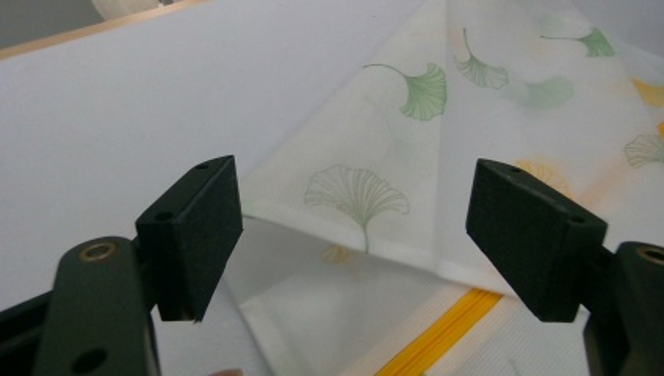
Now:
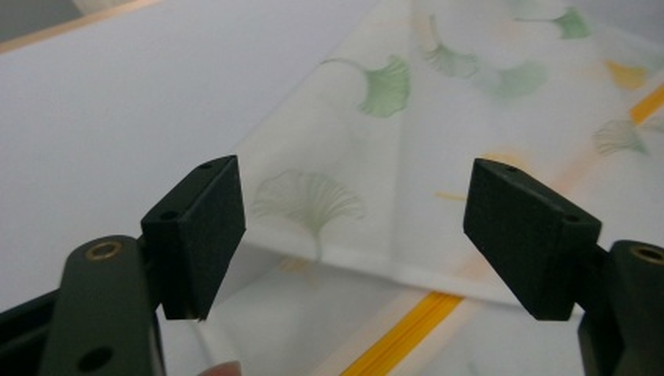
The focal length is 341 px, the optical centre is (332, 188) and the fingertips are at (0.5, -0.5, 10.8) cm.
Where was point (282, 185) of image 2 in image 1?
[332, 178]
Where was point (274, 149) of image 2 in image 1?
[323, 144]
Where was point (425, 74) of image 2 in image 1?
[460, 83]
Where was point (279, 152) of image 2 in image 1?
[327, 147]
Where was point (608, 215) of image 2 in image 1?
[643, 225]
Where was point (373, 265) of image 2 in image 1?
[417, 259]
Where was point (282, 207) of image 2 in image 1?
[333, 199]
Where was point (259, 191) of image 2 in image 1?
[311, 182]
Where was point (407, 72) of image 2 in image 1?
[445, 80]
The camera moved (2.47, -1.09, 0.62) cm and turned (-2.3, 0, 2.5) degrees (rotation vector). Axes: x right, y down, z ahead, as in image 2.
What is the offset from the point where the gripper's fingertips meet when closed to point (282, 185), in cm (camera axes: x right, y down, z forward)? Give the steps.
In image 1: (332, 178)
Lens distortion: small
Without the rotation = (332, 178) rotated by (2.3, 0, -2.5) degrees = (331, 164)
Disparity in x = 331 − 282 = 49 px
Pixels from centre = 331 − 332 = -1 px
Depth = (focal length × move right − pixels from centre × move ahead) ÷ disparity = (341 × 2.47 − (-1) × 0.62) ÷ 49 = (842.27 − (-0.62)) ÷ 49 = 842.89 ÷ 49 = 17.2 cm
Right of the camera = (x − centre x) × depth ÷ focal length = (282 − 332) × 17.2 ÷ 341 = -2.5 cm
Down from the camera = (y − centre y) × depth ÷ focal length = (185 − 188) × 17.2 ÷ 341 = -0.2 cm
From the fingertips = (right, down, depth) − fingertips = (-2.5, -0.2, 17.2) − (0.5, -0.5, 10.8) = (-3.0, 0.3, 6.4) cm
Between the fingers? no
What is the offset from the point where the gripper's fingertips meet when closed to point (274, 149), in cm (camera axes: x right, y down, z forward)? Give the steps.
In image 1: (323, 144)
Lens distortion: small
Without the rotation = (323, 144) rotated by (2.3, 0, -2.5) degrees = (321, 130)
Disparity in x = 321 − 274 = 47 px
Pixels from centre = 321 − 332 = -11 px
Depth = (focal length × move right − pixels from centre × move ahead) ÷ disparity = (341 × 2.47 − (-11) × 0.62) ÷ 47 = (842.27 − (-6.82)) ÷ 47 = 849.09 ÷ 47 = 18.1 cm
Right of the camera = (x − centre x) × depth ÷ focal length = (274 − 332) × 18.1 ÷ 341 = -3.1 cm
Down from the camera = (y − centre y) × depth ÷ focal length = (149 − 188) × 18.1 ÷ 341 = -2.1 cm
From the fingertips = (right, down, depth) − fingertips = (-3.1, -2.1, 18.1) − (0.5, -0.5, 10.8) = (-3.6, -1.6, 7.3) cm
Between the fingers? no
